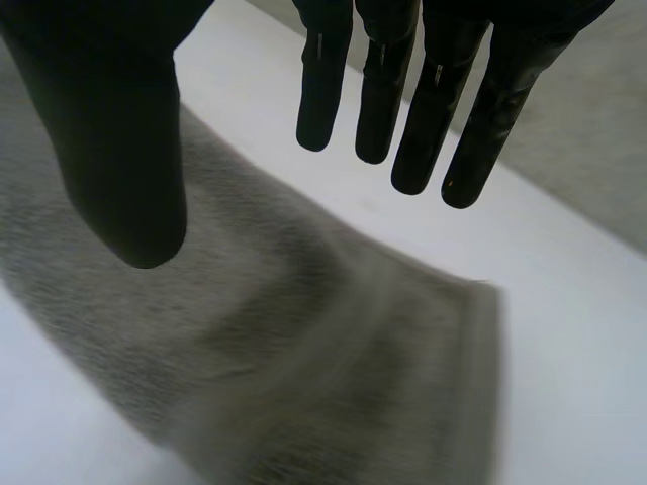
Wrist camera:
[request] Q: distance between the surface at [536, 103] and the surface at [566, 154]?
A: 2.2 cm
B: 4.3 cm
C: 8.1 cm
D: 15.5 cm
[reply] C
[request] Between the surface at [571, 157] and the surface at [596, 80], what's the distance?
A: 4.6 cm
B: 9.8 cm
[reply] B
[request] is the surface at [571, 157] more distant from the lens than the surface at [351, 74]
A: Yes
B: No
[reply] B
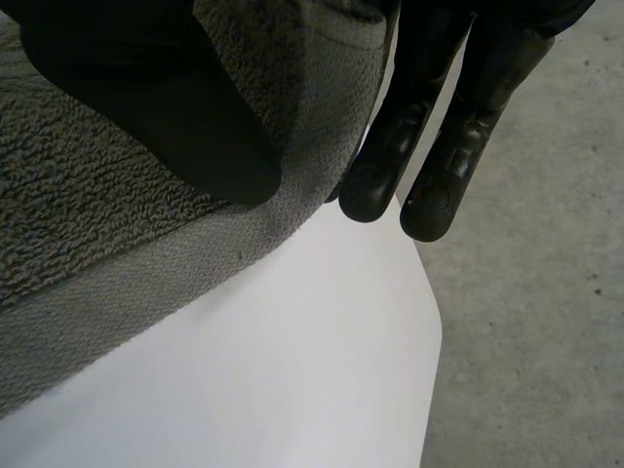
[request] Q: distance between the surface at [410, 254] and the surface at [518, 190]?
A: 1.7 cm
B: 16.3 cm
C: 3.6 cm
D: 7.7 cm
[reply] B
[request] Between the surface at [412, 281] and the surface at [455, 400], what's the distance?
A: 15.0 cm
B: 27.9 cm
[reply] B
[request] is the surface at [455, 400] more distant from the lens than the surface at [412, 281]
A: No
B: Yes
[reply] B
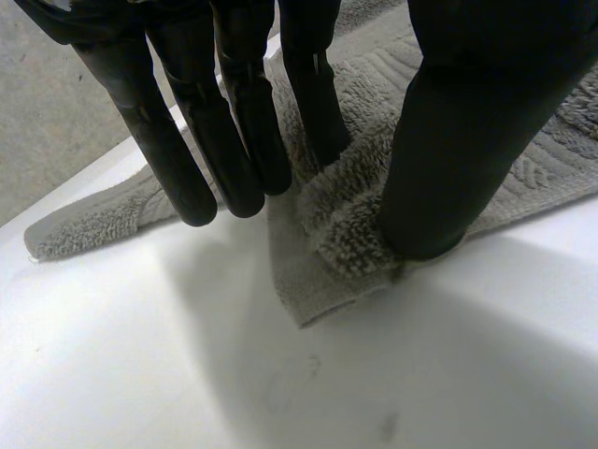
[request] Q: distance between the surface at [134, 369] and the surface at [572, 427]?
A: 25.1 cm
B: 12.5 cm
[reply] B
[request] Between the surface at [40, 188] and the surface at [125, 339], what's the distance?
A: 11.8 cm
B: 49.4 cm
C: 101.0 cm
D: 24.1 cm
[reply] B
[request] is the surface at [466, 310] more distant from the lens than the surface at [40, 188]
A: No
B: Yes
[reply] A
